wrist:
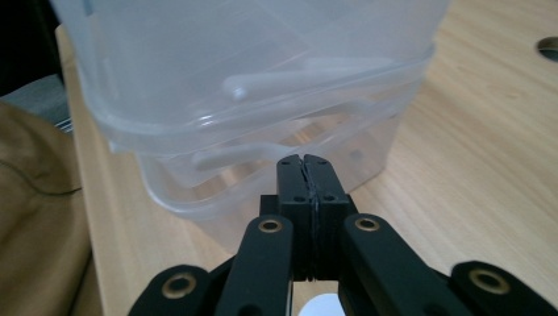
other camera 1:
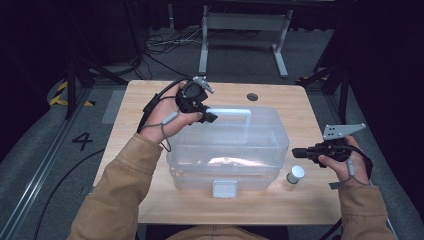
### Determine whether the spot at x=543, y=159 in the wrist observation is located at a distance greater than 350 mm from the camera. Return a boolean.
false

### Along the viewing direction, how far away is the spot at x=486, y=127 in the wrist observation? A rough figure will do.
268 mm

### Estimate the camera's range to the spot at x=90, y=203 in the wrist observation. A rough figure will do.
281 mm

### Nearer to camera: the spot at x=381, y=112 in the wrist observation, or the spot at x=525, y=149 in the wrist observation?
the spot at x=381, y=112 in the wrist observation

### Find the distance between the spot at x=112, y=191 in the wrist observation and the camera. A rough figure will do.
285 mm

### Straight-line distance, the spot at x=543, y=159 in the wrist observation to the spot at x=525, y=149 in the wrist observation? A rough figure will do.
15 mm

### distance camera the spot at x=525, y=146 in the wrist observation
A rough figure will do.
251 mm

